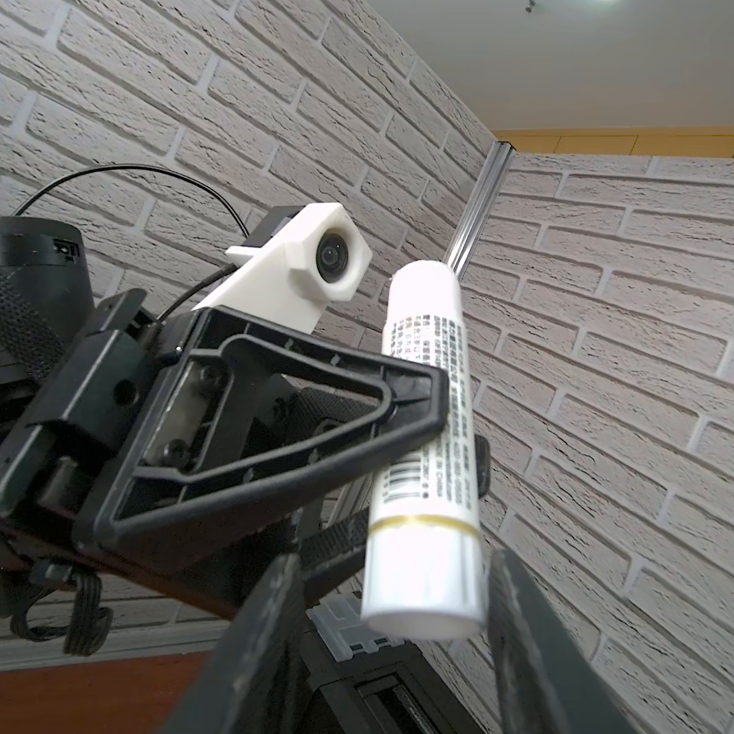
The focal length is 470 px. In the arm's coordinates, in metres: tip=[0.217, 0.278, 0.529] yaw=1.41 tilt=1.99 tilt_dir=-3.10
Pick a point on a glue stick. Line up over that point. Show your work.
Glue stick: at (423, 598)
Where the gripper would land: (401, 580)
Gap right in the image ≈ 0.004 m
Gap up in the image ≈ -0.006 m
Image right, in the arm's axes = (cos(yaw), sin(yaw)) = (cos(1.41), sin(1.41)) = (0.160, 0.987)
Image up, in the arm's axes = (-sin(yaw), cos(yaw)) = (-0.987, 0.160)
Move = gap right · image right + gap up · image up = 0.004 · (0.160, 0.987) + (-0.006) · (-0.987, 0.160) = (0.007, 0.003) m
Target = tip + move = (0.217, 0.278) + (0.007, 0.003) = (0.224, 0.281) m
Distance to move = √(0.007² + 0.003²) = 0.008 m
Lined up already (within 0.02 m)? 0.008 < 0.02, so yes
